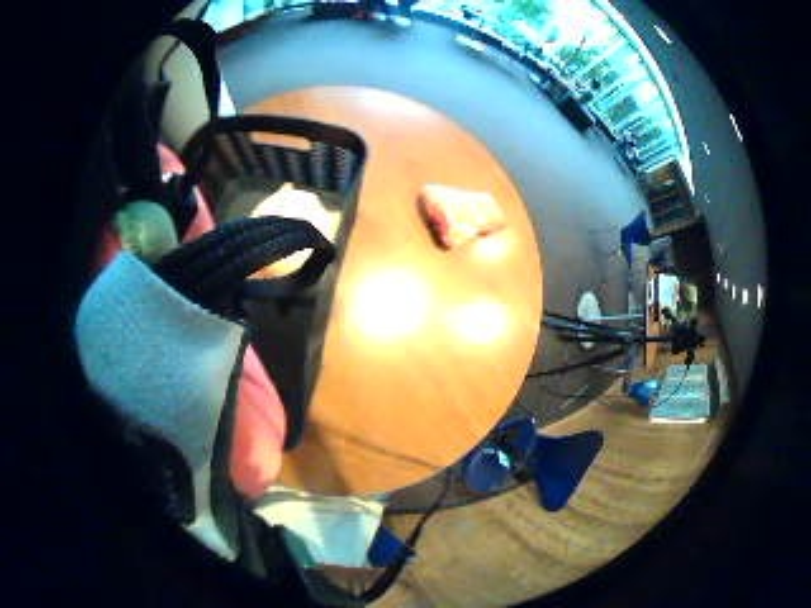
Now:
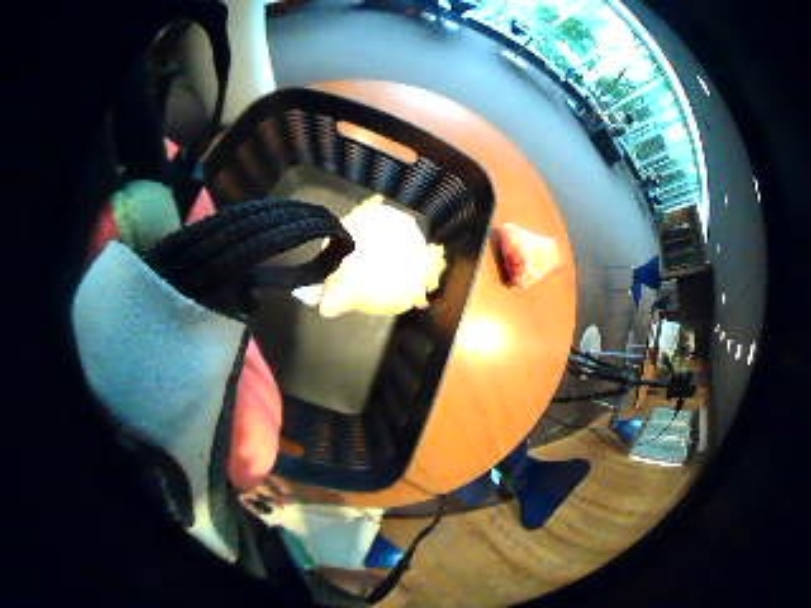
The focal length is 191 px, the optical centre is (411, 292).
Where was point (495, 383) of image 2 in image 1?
[449, 353]
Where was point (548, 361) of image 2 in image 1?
[514, 325]
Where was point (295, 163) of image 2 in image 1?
[234, 176]
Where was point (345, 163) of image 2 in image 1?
[268, 166]
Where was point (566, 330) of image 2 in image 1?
[529, 291]
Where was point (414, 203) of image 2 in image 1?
[328, 185]
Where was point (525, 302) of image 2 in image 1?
[470, 264]
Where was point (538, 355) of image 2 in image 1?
[498, 320]
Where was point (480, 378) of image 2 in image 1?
[429, 349]
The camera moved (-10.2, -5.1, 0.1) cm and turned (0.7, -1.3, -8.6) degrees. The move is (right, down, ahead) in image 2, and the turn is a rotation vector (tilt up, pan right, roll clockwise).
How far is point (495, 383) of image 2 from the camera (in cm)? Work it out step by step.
In image 1: (449, 353)
Lens distortion: too large to triangulate
Depth by eye ≈ 32.4 cm
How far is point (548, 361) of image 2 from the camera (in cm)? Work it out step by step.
In image 1: (514, 325)
Lens distortion: too large to triangulate
Depth by eye ≈ 35.9 cm
